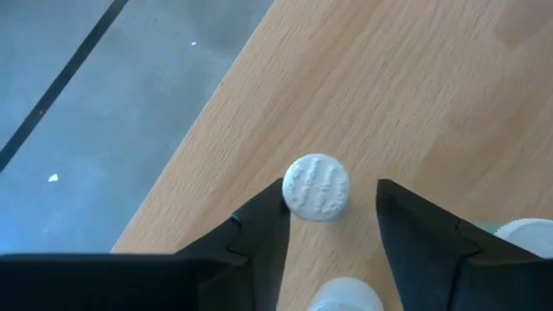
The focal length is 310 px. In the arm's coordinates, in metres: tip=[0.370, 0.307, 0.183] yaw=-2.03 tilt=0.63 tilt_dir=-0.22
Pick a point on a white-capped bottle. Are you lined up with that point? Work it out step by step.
White-capped bottle: at (317, 187)
Where the gripper would land if lowered vertically: (339, 194)
Gap right in the image ≈ -0.003 m
Gap up in the image ≈ 0.000 m
Image right, in the arm's axes = (cos(yaw), sin(yaw)) = (cos(-2.03), sin(-2.03)) = (-0.443, -0.896)
Image up, in the arm's axes = (-sin(yaw), cos(yaw)) = (0.896, -0.443)
Move = gap right × image right + gap up × image up = -0.003 × (-0.443, -0.896) + 0.000 × (0.896, -0.443) = (0.001, 0.003) m
New position = tip + move = (0.370, 0.307) + (0.001, 0.003) = (0.371, 0.310) m
Length of the move = √(0.001² + 0.003²) = 0.003 m
Lined up (within 0.02 m)? 0.003 < 0.02, so yes
